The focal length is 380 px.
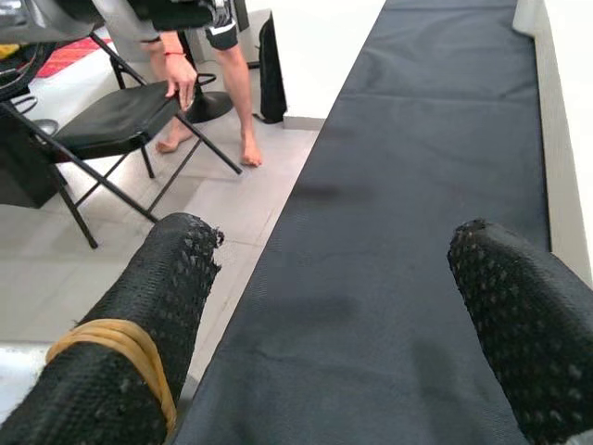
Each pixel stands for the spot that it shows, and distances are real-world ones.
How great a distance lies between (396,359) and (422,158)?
7.67 inches

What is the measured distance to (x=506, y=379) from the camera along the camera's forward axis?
0.243ft

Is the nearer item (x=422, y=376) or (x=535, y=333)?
(x=535, y=333)

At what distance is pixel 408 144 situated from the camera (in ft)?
1.158

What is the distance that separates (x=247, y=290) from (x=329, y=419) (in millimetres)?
96

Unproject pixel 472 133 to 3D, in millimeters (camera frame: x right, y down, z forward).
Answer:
(165, -77, 352)

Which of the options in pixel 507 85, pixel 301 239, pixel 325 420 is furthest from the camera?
pixel 507 85

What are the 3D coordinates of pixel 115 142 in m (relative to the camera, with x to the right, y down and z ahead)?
(-0.522, -0.206, 1.064)

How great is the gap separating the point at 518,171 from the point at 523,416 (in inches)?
10.98

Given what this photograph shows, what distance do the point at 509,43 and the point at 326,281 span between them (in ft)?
1.422

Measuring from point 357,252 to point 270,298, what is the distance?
68 mm

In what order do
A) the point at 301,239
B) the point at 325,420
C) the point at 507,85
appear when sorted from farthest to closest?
the point at 507,85 → the point at 301,239 → the point at 325,420

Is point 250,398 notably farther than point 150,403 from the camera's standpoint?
Yes

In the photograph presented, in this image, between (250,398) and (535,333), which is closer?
(535,333)

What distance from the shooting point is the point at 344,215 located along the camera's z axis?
0.952ft

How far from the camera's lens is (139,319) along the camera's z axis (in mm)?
63

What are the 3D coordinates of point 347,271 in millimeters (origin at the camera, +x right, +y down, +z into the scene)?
(34, 38, 248)

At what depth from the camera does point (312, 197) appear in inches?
12.26

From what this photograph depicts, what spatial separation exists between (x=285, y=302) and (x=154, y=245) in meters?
0.167

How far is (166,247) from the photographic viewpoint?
3.11 inches

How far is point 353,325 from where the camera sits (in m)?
0.217

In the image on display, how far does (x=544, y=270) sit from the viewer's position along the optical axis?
0.233 ft

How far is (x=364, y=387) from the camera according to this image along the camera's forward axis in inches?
7.46
